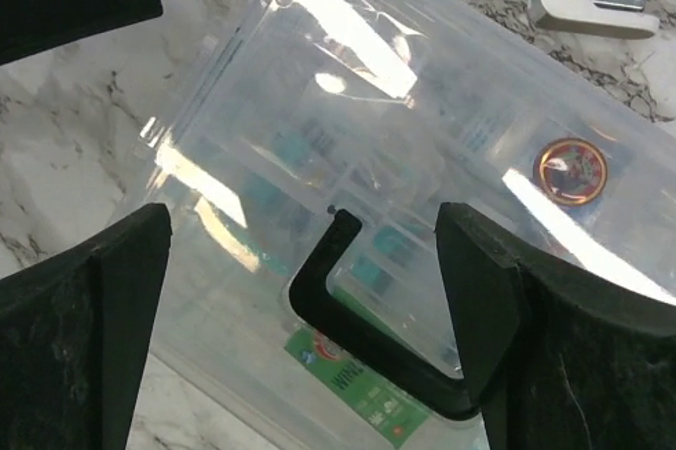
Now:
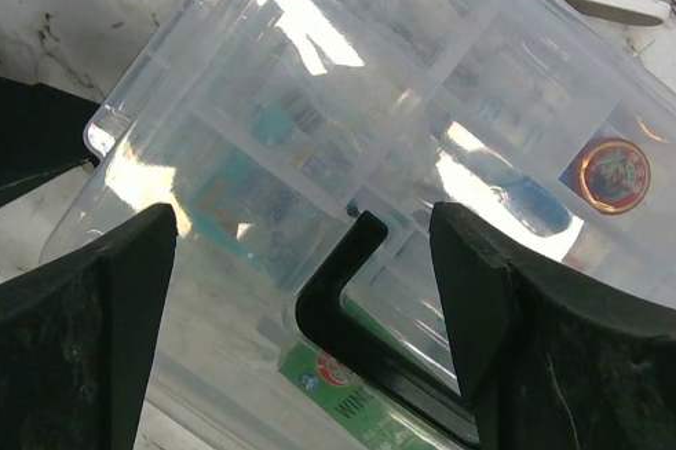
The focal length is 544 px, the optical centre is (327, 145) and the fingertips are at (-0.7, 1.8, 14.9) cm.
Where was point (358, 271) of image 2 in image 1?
[339, 261]
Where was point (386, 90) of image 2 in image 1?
[355, 109]
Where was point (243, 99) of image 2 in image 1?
[240, 123]
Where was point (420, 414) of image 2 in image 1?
[407, 389]
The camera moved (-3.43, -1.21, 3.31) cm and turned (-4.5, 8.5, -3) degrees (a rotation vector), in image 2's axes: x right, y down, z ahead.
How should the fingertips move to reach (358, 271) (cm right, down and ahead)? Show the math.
Same point in image 1: (339, 261)
Lens distortion: small
With the camera's turn undone = (339, 261) rotated by (4.5, -8.5, 3) degrees = (253, 216)
Parallax in x = 253 − 358 = -105 px
Pixels from centre = 253 − 327 = -74 px
Depth = (focal length × move right − pixels from centre × move ahead) / parallax = (544 × (-3.43) − (-74) × 3.31) / (-105) = (-1865.92 − (-244.94)) / (-105) = -1620.98 / (-105) = 15.4 cm
Right of the camera = (x − centre x) × depth / focal length = (358 − 327) × 15.4 / 544 = 0.9 cm
Down from the camera = (y − centre y) × depth / focal length = (271 − 145) × 15.4 / 544 = 3.6 cm
Offset = (right, down, depth) − fingertips = (0.9, 3.6, 15.4) − (-0.7, 1.8, 14.9) = (1.6, 1.8, 0.5) cm
Between the fingers? maybe
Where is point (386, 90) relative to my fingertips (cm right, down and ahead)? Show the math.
Same point in image 1: (355, 109)
Lens distortion: small
With the camera's turn undone = (355, 109) rotated by (4.5, -8.5, 3) degrees = (277, 65)
Parallax in x = 277 − 386 = -109 px
Pixels from centre = 277 − 327 = -50 px
Depth = (focal length × move right − pixels from centre × move ahead) / parallax = (544 × (-3.43) − (-50) × 3.31) / (-109) = (-1865.92 − (-165.5)) / (-109) = -1700.42 / (-109) = 15.6 cm
Right of the camera = (x − centre x) × depth / focal length = (386 − 327) × 15.6 / 544 = 1.7 cm
Down from the camera = (y − centre y) × depth / focal length = (90 − 145) × 15.6 / 544 = -1.6 cm
Offset = (right, down, depth) − fingertips = (1.7, -1.6, 15.6) − (-0.7, 1.8, 14.9) = (2.4, -3.4, 0.7) cm
Between the fingers? no
